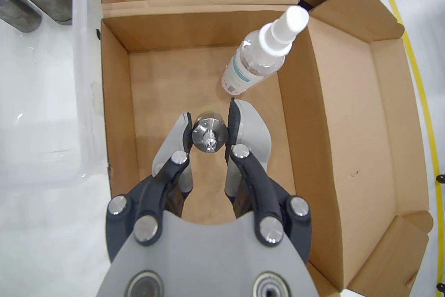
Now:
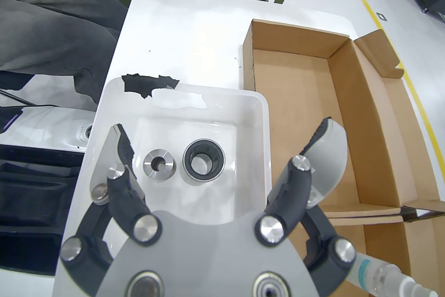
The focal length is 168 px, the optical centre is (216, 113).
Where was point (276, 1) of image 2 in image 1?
out of view
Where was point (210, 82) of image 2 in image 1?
out of view
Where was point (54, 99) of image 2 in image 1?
out of view
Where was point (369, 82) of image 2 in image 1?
out of view
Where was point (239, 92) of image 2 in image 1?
out of view
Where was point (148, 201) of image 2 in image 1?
[18, 54]
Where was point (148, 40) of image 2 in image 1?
out of view
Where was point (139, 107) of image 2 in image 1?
out of view
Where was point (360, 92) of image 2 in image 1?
out of view
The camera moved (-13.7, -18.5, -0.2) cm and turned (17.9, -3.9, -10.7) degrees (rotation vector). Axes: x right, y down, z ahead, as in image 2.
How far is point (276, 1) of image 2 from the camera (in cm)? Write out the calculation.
Same point in image 1: out of view, so can't triangulate
Depth by eye ≈ 53.0 cm
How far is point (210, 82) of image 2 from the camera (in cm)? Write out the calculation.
Same point in image 1: out of view, so can't triangulate
Depth by eye ≈ 33.0 cm
